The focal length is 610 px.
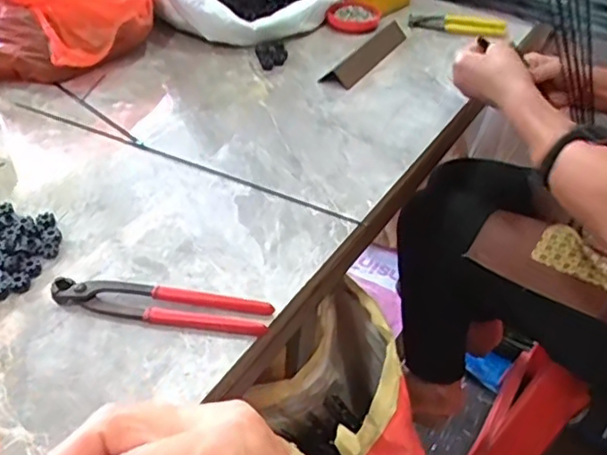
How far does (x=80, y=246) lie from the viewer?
1.998ft

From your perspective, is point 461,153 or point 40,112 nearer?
point 40,112

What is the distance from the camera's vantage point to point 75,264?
0.591 meters

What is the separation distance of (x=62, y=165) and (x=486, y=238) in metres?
0.588

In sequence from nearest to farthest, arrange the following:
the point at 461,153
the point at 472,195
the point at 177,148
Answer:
the point at 177,148 < the point at 472,195 < the point at 461,153

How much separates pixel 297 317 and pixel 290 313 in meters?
0.055

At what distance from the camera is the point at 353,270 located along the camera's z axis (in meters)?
1.664

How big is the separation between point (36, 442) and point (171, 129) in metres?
0.457

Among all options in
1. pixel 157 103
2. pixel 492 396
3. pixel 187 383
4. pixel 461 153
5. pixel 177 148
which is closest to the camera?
pixel 187 383

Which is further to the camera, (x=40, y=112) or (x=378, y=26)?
(x=378, y=26)

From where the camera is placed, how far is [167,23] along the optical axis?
98.2cm

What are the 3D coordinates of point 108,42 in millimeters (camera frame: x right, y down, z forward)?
(-274, -260, 849)

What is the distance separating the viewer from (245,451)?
7.86 inches

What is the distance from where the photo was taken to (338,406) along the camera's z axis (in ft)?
2.633

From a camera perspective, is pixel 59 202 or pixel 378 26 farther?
pixel 378 26

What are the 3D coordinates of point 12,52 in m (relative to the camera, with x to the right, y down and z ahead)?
(-0.399, -0.241, 0.824)

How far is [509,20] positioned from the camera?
1.045 metres

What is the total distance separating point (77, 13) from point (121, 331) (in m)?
0.495

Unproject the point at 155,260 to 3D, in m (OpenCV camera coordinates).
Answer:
(-0.149, 0.033, 0.606)

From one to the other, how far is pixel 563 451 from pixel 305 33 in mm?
861

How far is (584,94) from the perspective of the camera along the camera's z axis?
0.882 meters

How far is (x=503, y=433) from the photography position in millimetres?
1127

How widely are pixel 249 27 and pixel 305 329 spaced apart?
50.2 centimetres
